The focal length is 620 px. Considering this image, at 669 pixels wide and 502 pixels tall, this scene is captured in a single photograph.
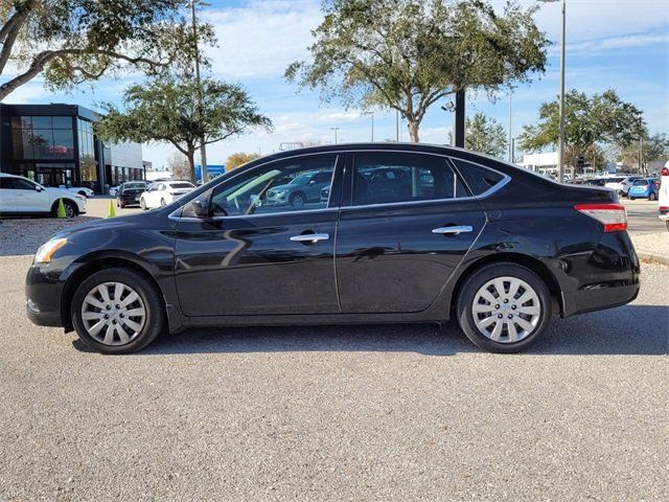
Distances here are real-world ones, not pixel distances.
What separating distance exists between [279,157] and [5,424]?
2830mm

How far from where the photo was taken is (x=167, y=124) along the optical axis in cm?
3581

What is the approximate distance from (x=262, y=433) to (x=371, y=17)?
629 inches

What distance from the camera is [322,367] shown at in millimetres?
4777

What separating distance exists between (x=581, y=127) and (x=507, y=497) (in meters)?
51.2

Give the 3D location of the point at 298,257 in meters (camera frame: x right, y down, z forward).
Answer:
(-0.29, 0.05, 4.99)

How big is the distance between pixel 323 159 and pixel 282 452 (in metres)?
2.64

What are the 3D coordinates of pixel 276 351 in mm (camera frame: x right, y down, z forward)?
(-488, 849, 5203)

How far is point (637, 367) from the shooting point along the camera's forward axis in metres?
4.73

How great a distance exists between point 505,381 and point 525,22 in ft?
51.2

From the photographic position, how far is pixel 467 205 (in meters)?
5.06

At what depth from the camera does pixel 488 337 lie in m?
5.05

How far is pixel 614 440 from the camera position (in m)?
3.48

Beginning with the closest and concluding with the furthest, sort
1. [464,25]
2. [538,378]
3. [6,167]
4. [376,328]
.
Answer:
1. [538,378]
2. [376,328]
3. [464,25]
4. [6,167]

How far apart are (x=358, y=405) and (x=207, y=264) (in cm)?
180

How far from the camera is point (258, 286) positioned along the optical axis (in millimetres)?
5039

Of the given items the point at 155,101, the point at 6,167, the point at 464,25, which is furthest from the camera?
the point at 6,167

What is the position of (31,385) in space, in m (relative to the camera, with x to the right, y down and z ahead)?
(-2.20, 0.98, 4.49)

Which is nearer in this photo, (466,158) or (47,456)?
(47,456)

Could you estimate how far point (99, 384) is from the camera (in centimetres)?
449

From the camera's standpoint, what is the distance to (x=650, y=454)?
10.9ft

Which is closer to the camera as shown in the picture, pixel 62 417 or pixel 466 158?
pixel 62 417

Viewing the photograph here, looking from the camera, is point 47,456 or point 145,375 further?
point 145,375
